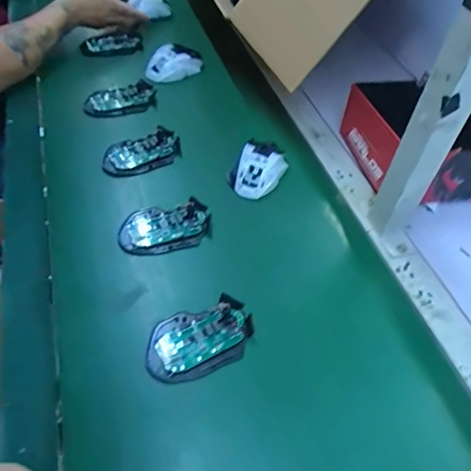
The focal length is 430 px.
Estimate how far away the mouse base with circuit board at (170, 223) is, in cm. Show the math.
Edge pixels: (117, 240), (211, 217)
True span ≈ 12.3 cm
Apparent span = √((211 - 117)² + (240 - 217)²) = 97 px
Depth = focal length × true span / apparent span = 430 × 12.3 / 97 = 54.5 cm
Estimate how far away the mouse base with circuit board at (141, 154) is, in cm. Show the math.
Edge pixels: (102, 169), (179, 138)
True span ≈ 12.4 cm
Apparent span = √((179 - 102)² + (169 - 138)²) = 83 px
Depth = focal length × true span / apparent span = 430 × 12.4 / 83 = 64.2 cm
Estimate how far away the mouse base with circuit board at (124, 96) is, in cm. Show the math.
Edge pixels: (83, 111), (156, 91)
True span ≈ 12.7 cm
Apparent span = √((156 - 83)² + (111 - 91)²) = 76 px
Depth = focal length × true span / apparent span = 430 × 12.7 / 76 = 71.9 cm
